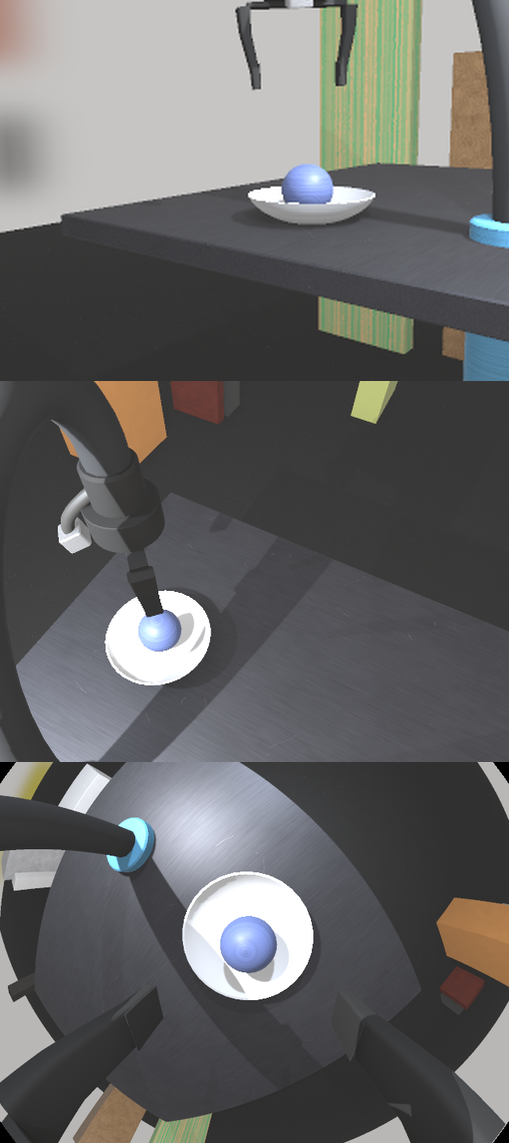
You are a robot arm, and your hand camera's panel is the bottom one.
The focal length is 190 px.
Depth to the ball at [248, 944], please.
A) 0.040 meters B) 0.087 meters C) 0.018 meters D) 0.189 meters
D) 0.189 meters
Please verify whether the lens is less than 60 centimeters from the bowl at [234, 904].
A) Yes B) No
A) Yes
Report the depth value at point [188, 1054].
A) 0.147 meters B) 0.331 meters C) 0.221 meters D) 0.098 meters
B) 0.331 meters
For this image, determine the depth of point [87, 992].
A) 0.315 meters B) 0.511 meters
A) 0.315 meters
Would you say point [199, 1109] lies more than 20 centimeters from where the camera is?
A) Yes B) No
A) Yes
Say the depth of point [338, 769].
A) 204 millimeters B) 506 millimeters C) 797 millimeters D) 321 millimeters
C) 797 millimeters
